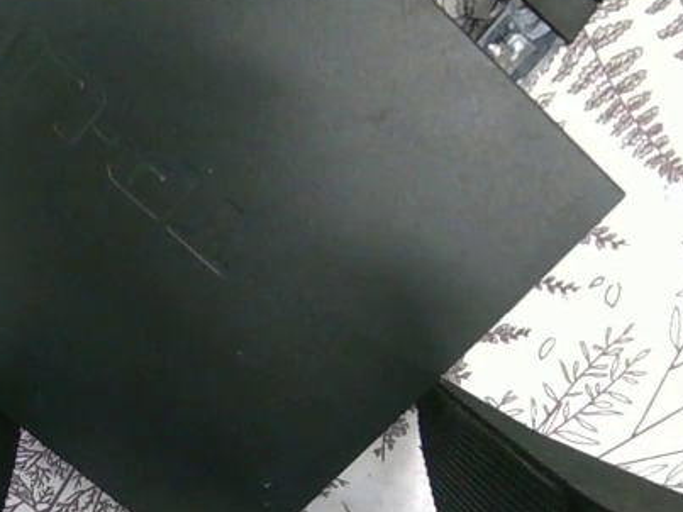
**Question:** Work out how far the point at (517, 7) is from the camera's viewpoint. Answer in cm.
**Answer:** 12.7 centimeters

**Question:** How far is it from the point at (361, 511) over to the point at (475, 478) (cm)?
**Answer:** 4.9 centimeters

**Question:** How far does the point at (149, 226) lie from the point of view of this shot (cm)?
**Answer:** 11.7 centimeters

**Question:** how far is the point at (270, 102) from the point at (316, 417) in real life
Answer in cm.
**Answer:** 5.4 centimeters

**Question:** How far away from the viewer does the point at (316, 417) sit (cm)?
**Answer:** 12.7 centimeters

